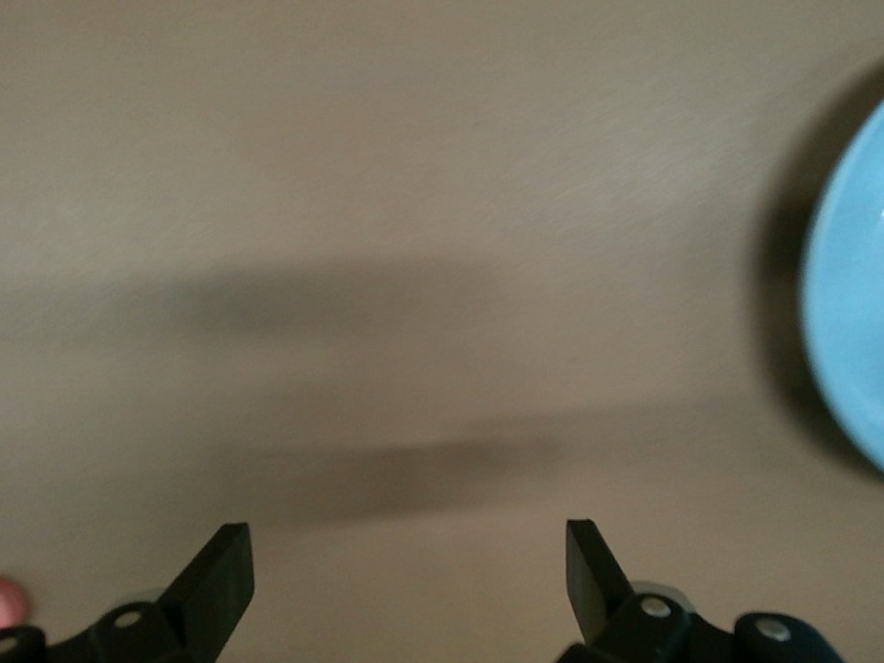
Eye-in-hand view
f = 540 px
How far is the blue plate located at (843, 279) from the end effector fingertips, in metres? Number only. 0.197
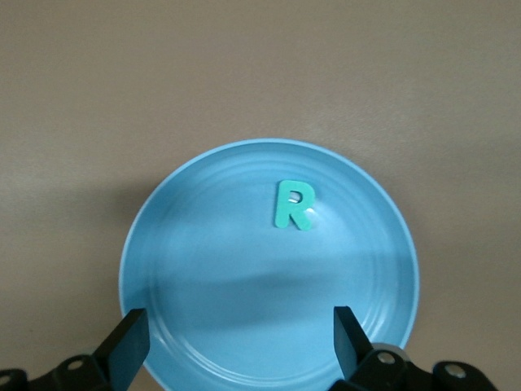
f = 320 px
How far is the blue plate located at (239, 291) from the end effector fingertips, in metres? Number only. 0.063
